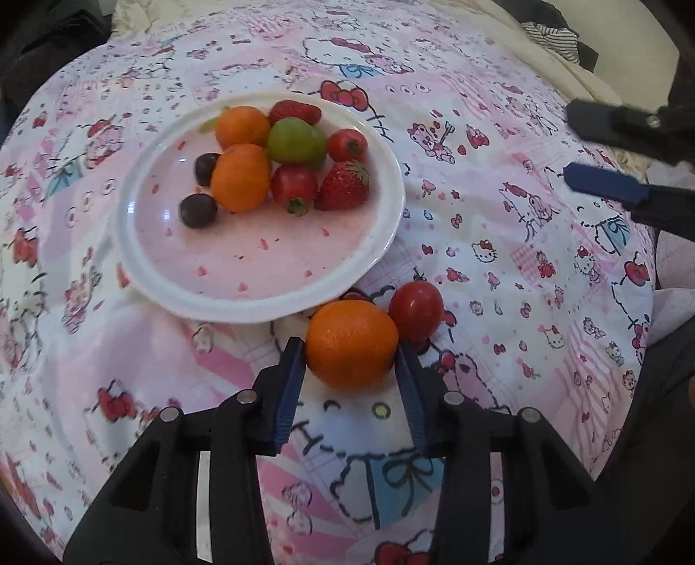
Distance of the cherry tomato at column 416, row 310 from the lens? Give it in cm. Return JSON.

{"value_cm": 13.3}

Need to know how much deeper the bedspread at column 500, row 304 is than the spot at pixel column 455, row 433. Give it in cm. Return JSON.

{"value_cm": 9.8}

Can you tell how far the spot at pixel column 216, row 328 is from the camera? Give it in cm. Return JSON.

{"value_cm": 12.7}

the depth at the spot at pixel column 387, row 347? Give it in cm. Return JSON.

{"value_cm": 11.3}

